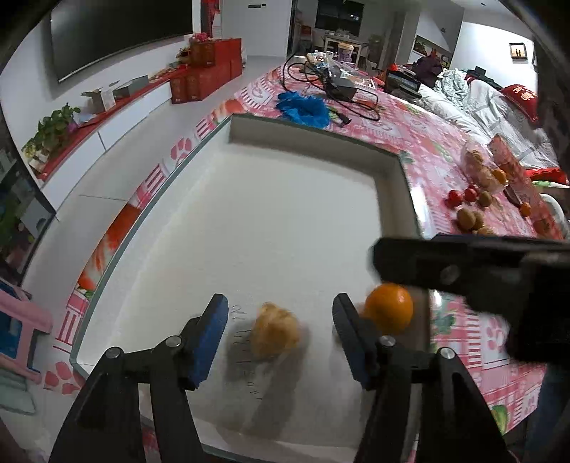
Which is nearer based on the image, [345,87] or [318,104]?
[318,104]

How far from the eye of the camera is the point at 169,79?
139.4 centimetres

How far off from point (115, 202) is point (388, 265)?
3.995 feet

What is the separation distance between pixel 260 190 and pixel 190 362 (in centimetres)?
16.5

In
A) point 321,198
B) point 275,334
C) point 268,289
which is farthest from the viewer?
point 321,198

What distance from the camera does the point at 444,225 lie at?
0.205 m

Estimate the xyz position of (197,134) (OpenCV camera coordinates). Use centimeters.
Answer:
(-9.4, -12.6, 21.8)

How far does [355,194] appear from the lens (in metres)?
0.212

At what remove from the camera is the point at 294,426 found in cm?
9.8

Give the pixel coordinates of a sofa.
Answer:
(473, 103)

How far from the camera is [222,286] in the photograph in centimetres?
14.7

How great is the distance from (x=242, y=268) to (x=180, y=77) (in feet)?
7.114

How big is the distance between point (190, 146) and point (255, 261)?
0.496 feet

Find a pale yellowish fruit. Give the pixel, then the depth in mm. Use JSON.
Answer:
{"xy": [275, 335], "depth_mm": 106}

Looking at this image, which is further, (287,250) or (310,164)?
(310,164)

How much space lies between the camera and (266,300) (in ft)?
0.472

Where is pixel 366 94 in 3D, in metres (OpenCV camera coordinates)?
(0.238, -0.405, 0.464)

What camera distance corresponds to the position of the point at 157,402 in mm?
45

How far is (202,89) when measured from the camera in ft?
5.214
